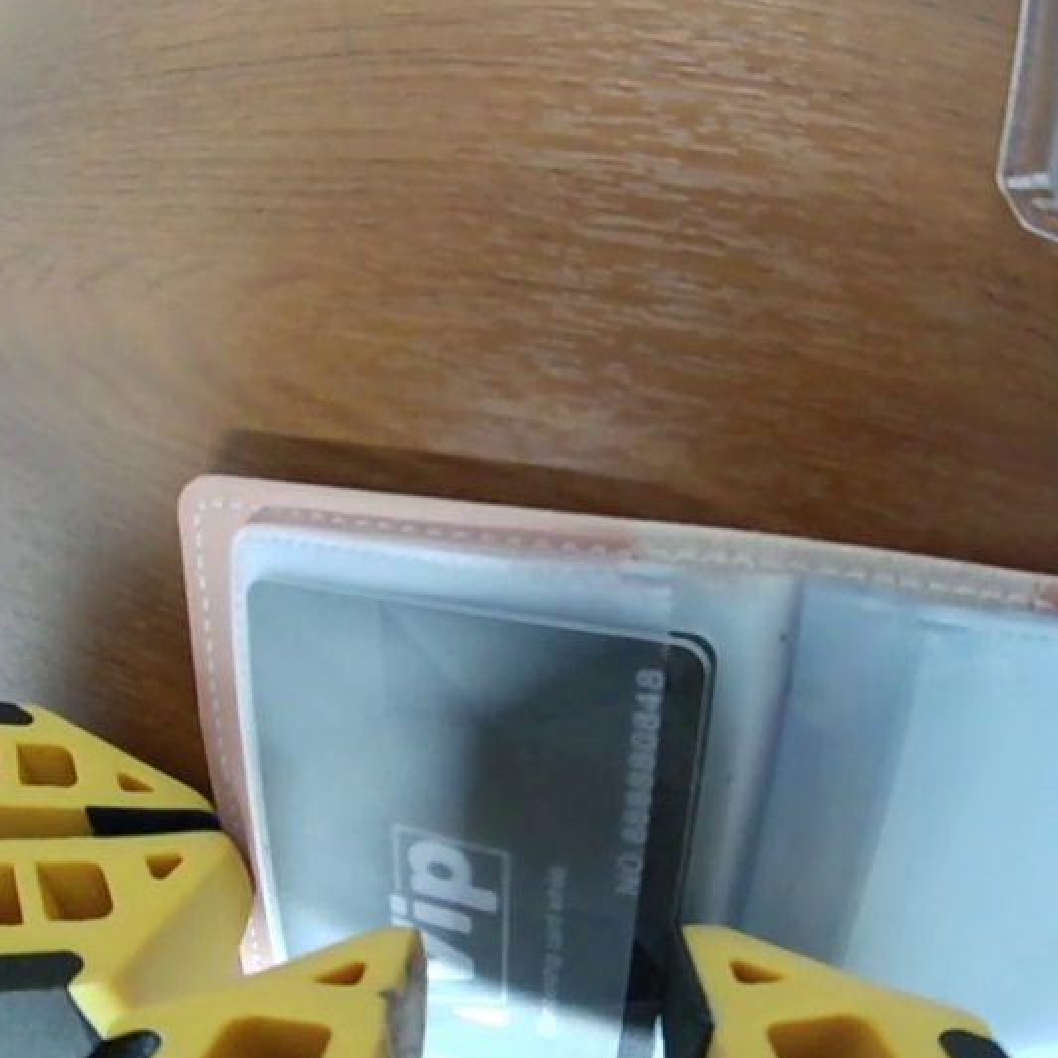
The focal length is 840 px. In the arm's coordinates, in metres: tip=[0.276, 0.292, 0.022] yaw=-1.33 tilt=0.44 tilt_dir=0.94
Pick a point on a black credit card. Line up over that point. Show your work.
Black credit card: pixel (479, 781)
Where the gripper would land: (601, 919)
Offset right in the image: about -0.015 m
Offset up in the image: about 0.017 m
Image right, in the arm's axes = (cos(yaw), sin(yaw)) = (cos(-1.33), sin(-1.33)) = (0.238, -0.971)
Image up, in the arm's axes = (-sin(yaw), cos(yaw)) = (0.971, 0.238)
Move = offset right * image right + offset up * image up = -0.015 * (0.238, -0.971) + 0.017 * (0.971, 0.238) = (0.013, 0.019) m
New position = tip + move = (0.276, 0.292) + (0.013, 0.019) = (0.289, 0.311) m
Distance to move = sqrt(0.013^2 + 0.019^2) = 0.023 m
Already lined up (within 0.02 m)? 0.023 >= 0.02, so no
